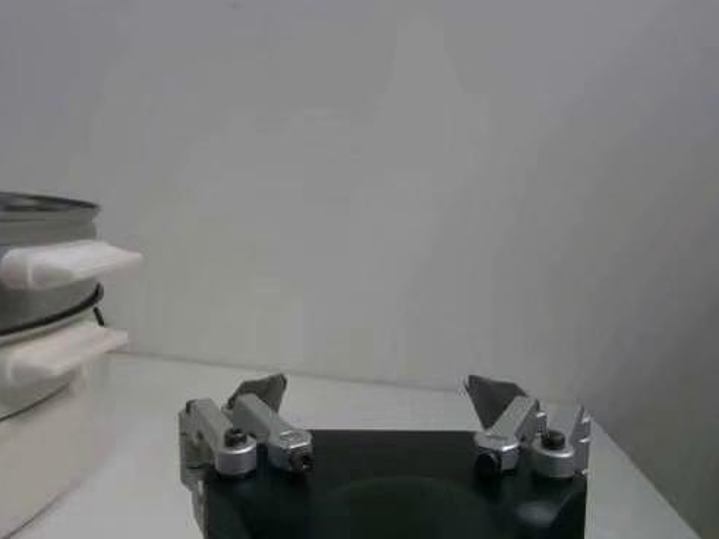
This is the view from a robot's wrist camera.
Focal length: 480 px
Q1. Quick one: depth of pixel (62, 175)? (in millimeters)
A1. 636 mm

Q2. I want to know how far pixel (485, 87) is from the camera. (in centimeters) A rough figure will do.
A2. 56 cm

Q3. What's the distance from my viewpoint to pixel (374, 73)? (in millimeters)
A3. 574 mm

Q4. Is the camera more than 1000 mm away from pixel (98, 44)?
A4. No

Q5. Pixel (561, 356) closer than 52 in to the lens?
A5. Yes

